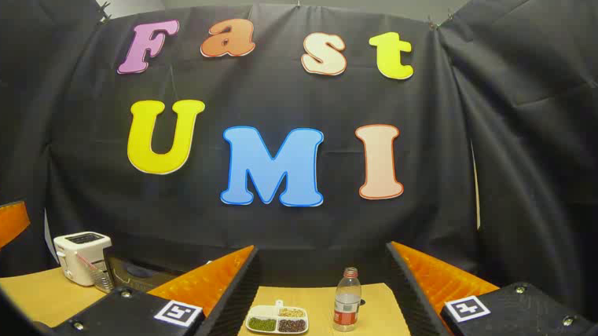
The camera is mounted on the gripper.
which farther the point at [178, 109] vs the bottle at [346, 301]	point at [178, 109]
the point at [502, 164] depth estimate (m)	0.65
the point at [225, 194] depth estimate (m)	0.80
the point at [520, 146]-to-point at [115, 60] depth gap (m)	0.24
direct distance the point at [520, 146]–the bottle at [346, 301] (m)	0.74
farther item, the point at [290, 325] vs the point at [243, 87]	point at [243, 87]
Euclidean distance the point at [115, 60] to the point at [225, 194] (m)	0.87
distance the point at [502, 164] to the point at [290, 325] (m)	0.85
